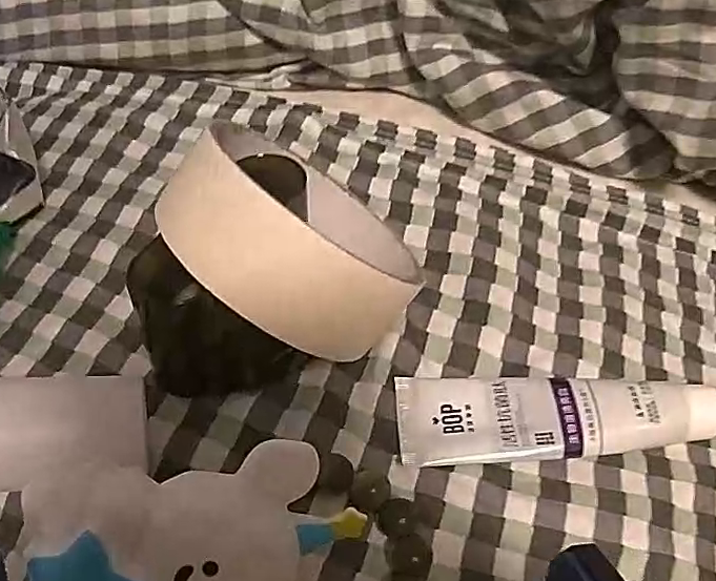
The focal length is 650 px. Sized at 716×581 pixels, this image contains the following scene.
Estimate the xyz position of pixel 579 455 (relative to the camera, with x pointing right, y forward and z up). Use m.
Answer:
(0.071, 0.193, -0.050)

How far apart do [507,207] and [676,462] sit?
12.9 centimetres

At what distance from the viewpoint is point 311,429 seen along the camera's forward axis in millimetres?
194

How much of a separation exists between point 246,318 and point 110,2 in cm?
22.8

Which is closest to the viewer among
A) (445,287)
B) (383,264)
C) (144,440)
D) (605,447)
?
(144,440)

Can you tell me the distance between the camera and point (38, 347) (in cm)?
20.2

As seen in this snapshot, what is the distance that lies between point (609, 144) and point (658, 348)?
114 millimetres

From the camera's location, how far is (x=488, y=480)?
0.188 meters

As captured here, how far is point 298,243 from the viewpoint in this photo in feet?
0.531

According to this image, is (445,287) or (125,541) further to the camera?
(445,287)

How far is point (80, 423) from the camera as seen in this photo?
0.156 metres

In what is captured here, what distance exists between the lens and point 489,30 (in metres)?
0.308

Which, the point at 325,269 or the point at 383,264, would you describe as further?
the point at 383,264

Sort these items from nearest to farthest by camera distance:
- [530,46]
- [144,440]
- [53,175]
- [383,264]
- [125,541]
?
[125,541], [144,440], [383,264], [53,175], [530,46]

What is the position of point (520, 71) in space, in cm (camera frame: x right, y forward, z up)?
(8.4, 30.9, 11.1)

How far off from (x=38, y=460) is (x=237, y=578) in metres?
0.067

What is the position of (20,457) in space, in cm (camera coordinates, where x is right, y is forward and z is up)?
(-8.8, 15.0, -4.3)

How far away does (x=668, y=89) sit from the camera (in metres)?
0.261

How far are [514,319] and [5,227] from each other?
196 mm

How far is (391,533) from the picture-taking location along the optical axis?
0.175 meters

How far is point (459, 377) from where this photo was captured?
21.5 cm

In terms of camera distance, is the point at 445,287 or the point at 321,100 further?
the point at 321,100

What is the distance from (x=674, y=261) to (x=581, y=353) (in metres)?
0.081
